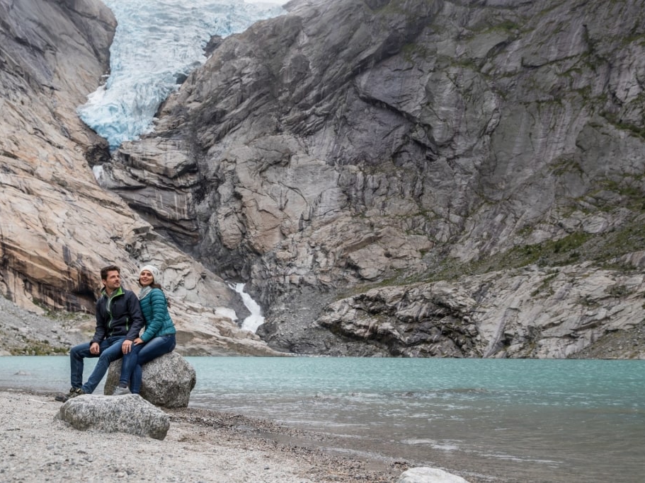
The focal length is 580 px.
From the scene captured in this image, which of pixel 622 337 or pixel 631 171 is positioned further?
pixel 631 171

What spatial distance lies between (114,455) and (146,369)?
5202mm

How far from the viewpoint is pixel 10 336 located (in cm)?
4274

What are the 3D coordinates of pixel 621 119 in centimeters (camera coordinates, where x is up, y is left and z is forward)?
(1510, -3692, 7246)

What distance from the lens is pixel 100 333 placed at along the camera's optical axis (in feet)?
33.6

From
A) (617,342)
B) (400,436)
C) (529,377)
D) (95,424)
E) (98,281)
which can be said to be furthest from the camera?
(98,281)

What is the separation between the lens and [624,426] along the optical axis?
445 inches

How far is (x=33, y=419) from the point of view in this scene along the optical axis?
7984mm

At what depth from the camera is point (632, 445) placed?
9.43 m

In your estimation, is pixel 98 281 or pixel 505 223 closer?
pixel 98 281

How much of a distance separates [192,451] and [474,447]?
4617 millimetres

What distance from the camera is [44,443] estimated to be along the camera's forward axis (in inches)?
244

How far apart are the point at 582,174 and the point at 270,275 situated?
41105 mm

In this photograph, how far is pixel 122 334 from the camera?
10.2 m

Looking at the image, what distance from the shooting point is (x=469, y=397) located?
58.4 ft

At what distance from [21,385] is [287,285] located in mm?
59281

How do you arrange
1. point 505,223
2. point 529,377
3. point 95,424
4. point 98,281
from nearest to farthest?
point 95,424, point 529,377, point 98,281, point 505,223

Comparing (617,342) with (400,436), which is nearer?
(400,436)

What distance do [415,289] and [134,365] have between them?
56.4 metres

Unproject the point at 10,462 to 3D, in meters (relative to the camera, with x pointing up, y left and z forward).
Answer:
(-1.96, 2.77, 5.15)

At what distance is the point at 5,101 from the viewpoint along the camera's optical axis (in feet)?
251

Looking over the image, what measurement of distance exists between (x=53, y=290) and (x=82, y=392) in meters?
53.0

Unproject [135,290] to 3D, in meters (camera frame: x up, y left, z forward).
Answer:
(-5.11, 19.54, 60.70)
